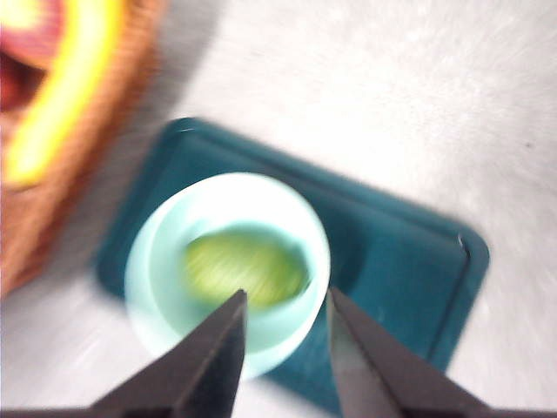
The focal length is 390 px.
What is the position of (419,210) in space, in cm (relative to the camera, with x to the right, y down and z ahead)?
(9.5, 0.2, 28.0)

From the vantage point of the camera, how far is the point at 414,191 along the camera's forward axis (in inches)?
11.33

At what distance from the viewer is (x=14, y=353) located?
0.311 m

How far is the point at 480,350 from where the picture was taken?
0.259 m

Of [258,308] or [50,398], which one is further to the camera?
[50,398]

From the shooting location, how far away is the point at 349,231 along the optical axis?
0.941 ft

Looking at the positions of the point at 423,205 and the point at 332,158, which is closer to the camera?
the point at 423,205

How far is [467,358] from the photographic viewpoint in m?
0.259

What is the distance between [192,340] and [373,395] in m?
0.041

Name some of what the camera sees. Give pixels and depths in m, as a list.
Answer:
- tray [409, 262]: 0.275 m
- bowl [146, 292]: 0.246 m
- avocado [245, 267]: 0.239 m

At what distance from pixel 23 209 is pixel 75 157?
4.8cm

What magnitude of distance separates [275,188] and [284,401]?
0.149 metres

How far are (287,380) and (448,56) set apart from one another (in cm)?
27.1

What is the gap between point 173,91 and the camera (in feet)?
1.112

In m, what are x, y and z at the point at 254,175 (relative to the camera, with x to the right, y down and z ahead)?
(-0.025, -0.026, 0.311)

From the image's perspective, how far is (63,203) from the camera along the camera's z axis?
30.5cm

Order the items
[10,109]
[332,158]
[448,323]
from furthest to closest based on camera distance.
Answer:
[10,109]
[332,158]
[448,323]

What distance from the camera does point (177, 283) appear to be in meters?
0.268
